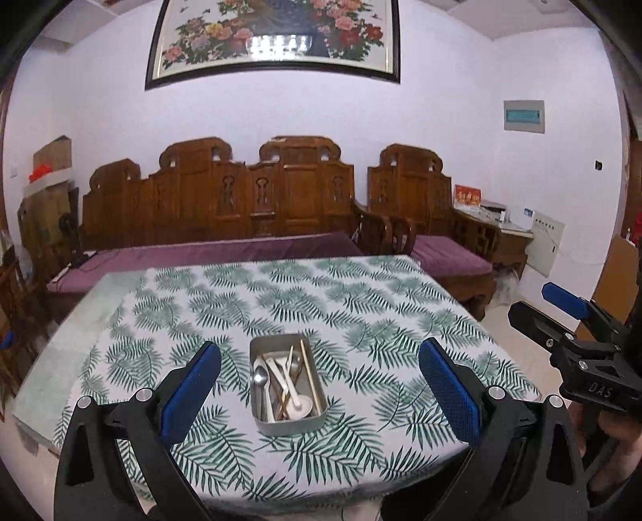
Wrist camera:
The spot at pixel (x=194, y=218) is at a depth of 143 cm.
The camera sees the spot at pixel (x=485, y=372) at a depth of 46 cm.
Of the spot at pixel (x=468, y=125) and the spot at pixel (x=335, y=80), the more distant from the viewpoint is the spot at pixel (x=468, y=125).
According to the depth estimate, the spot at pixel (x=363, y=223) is 140 cm from the camera.
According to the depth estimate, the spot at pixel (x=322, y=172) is 151 cm from the camera.
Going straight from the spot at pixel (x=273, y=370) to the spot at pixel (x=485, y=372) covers 48 cm.
